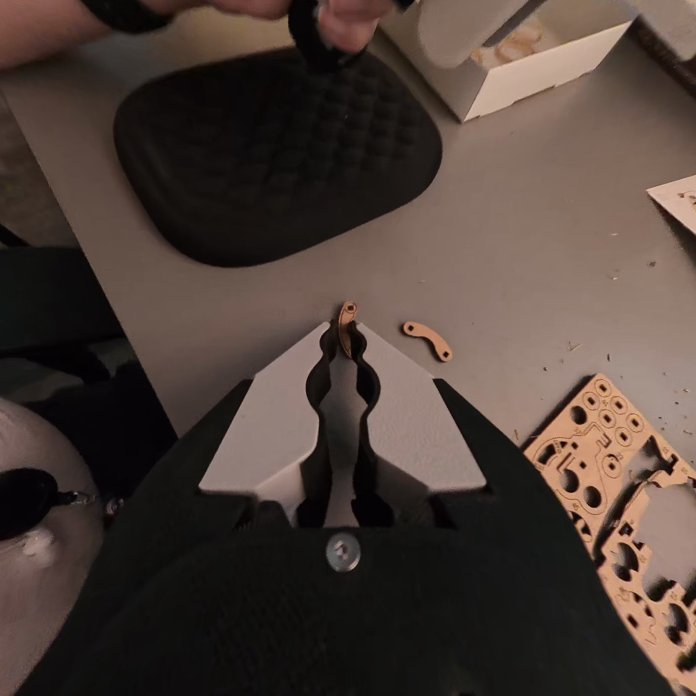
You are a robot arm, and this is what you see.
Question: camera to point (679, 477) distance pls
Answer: Maybe 156 mm.

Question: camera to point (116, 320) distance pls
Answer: Maybe 239 mm.

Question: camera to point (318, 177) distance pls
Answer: Maybe 159 mm.

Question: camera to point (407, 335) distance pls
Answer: Maybe 161 mm.

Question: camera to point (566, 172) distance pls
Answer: Maybe 220 mm.

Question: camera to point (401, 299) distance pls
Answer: Maybe 167 mm.

